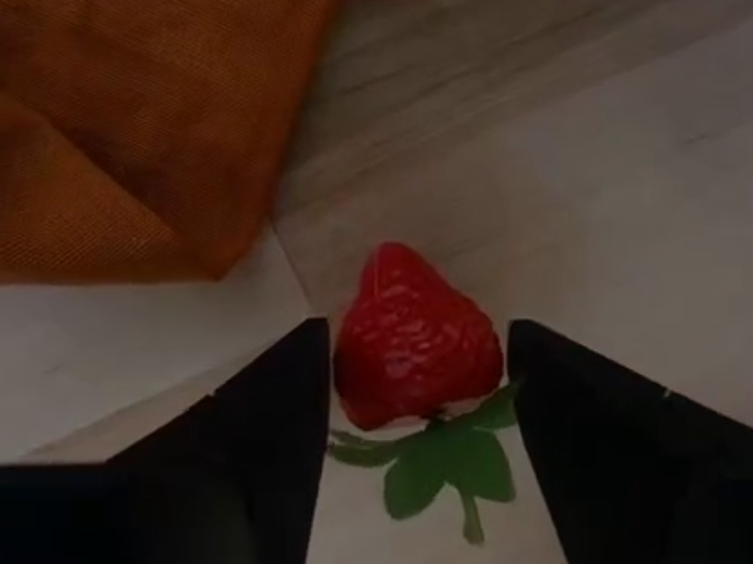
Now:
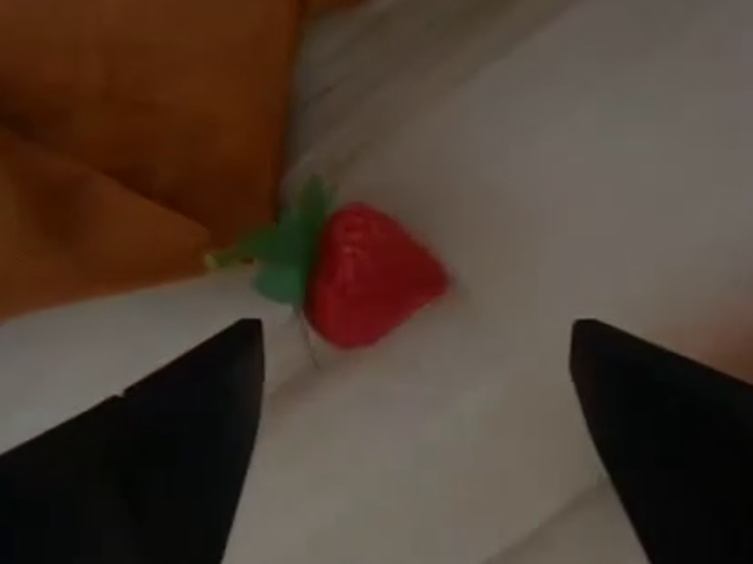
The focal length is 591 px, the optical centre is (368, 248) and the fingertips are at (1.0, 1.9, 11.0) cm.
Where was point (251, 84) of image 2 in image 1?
[267, 57]
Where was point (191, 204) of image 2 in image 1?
[159, 195]
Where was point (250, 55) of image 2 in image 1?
[273, 20]
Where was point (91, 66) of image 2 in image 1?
out of view
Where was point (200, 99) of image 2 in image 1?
[200, 61]
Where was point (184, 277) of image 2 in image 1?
[128, 285]
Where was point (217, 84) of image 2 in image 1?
[224, 47]
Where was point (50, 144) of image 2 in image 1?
out of view
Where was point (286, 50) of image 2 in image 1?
[320, 24]
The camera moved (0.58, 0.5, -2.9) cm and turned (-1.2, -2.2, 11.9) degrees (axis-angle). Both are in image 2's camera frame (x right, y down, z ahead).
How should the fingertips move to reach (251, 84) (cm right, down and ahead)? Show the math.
Match in image 1: (267, 57)
Lens distortion: small
With the camera's turn undone = (267, 57) rotated by (1.2, 2.2, -11.9) degrees = (251, 67)
Shift in y = 67 − 84 = -17 px
Pixels from centre = 67 − 248 = -181 px
Depth = (focal length × move down − pixels from centre × move ahead) ÷ shift = (591 × 0.5 − (-181) × (-2.9)) ÷ (-17) = (295.5 − 524.9) ÷ (-17) = -229.4 ÷ (-17) = 13.5 cm
Right of the camera = (x − centre x) × depth ÷ focal length = (251 − 368) × 13.5 ÷ 591 = -2.7 cm
Down from the camera = (y − centre y) × depth ÷ focal length = (84 − 248) × 13.5 ÷ 591 = -3.7 cm
Offset = (right, down, depth) − fingertips = (-2.7, -3.7, 13.5) − (1.0, 1.9, 11.0) = (-3.7, -5.6, 2.5) cm
Would closing now pinch that exact spot? no
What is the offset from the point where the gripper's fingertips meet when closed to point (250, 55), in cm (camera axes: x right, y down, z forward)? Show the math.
Match in image 1: (273, 20)
Lens distortion: small
With the camera's turn undone = (273, 20) rotated by (1.2, 2.2, -11.9) degrees = (249, 30)
Shift in y = 30 − 55 = -25 px
Pixels from centre = 30 − 248 = -218 px
Depth = (focal length × move down − pixels from centre × move ahead) ÷ shift = (591 × 0.5 − (-218) × (-2.9)) ÷ (-25) = (295.5 − 632.2) ÷ (-25) = -336.7 ÷ (-25) = 13.5 cm
Right of the camera = (x − centre x) × depth ÷ focal length = (250 − 368) × 13.5 ÷ 591 = -2.7 cm
Down from the camera = (y − centre y) × depth ÷ focal length = (55 − 248) × 13.5 ÷ 591 = -4.4 cm
Offset = (right, down, depth) − fingertips = (-2.7, -4.4, 13.5) − (1.0, 1.9, 11.0) = (-3.7, -6.3, 2.5) cm
Would closing now pinch that exact spot? no
